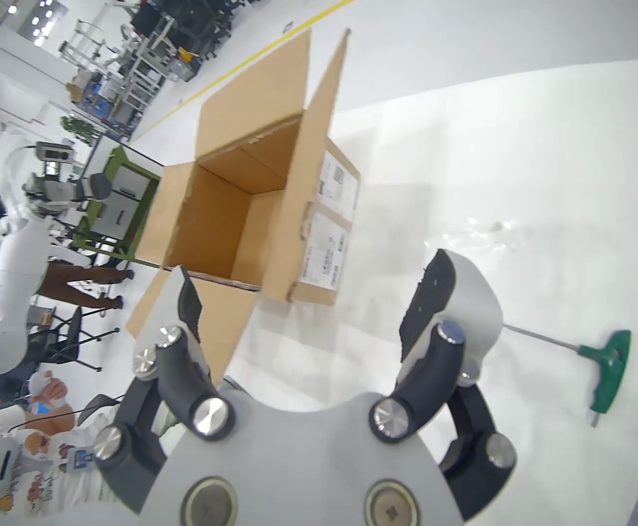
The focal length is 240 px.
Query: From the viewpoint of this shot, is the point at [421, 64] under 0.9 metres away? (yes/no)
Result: no
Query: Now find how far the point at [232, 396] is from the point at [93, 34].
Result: 6.759 metres
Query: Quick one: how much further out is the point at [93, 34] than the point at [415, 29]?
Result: 2.618 metres
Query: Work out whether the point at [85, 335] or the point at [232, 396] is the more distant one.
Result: the point at [85, 335]
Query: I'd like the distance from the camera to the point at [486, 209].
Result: 0.282 metres
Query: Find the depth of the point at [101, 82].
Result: 4.176 metres
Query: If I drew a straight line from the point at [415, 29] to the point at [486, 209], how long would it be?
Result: 1.515 metres
